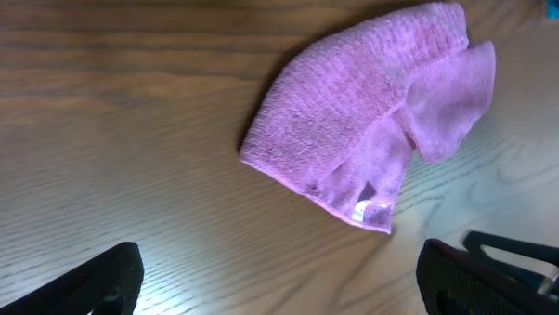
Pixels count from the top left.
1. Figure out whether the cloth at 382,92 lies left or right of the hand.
Going by the photo, right.
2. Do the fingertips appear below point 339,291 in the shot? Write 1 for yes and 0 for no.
0.
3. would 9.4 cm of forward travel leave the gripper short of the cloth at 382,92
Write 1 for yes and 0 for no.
1
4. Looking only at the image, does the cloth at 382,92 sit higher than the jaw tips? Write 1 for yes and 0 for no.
1.
